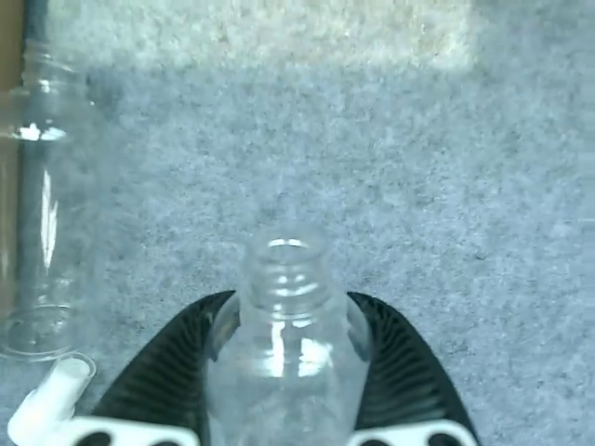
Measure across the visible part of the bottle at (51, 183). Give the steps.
True size ≈ 13.5 cm
Endpoints: (51, 55), (51, 359)
Size in the image = 359 - 55 = 304 px
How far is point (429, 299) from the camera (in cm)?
19.8
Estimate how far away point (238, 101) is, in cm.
16.9
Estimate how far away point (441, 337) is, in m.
0.205
